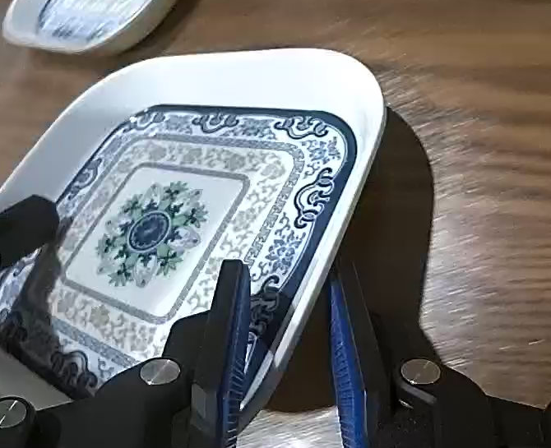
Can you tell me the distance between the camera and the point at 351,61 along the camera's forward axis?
15.3 centimetres

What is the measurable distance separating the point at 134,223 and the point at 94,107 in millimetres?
63

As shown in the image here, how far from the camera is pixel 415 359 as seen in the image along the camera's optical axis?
3.34 inches

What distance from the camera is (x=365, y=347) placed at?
89mm

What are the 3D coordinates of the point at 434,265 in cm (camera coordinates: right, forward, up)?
(4.7, 14.6, -1.3)

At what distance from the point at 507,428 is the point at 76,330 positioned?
13.5 centimetres

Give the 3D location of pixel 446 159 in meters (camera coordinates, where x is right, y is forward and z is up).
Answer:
(0.055, 0.155, 0.020)

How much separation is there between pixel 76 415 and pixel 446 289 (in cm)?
10.7

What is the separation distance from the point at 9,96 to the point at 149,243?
0.191m

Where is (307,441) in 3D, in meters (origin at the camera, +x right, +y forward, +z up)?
(0.009, 0.144, -0.067)

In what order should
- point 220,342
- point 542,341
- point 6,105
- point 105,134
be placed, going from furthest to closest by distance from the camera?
point 6,105, point 105,134, point 542,341, point 220,342

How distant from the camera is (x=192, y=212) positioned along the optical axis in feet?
0.535

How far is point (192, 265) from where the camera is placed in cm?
15.3

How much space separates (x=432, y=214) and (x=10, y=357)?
152 mm

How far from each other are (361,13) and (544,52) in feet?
0.247

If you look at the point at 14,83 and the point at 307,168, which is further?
the point at 14,83

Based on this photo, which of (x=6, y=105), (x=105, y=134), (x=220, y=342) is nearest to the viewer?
(x=220, y=342)

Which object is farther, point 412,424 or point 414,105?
point 414,105

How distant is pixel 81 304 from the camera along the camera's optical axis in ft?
0.536

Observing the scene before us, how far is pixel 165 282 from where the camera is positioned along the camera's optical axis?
15.5 centimetres

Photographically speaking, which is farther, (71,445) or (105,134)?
(105,134)

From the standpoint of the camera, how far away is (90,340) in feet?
0.510

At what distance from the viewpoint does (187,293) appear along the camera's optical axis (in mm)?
149
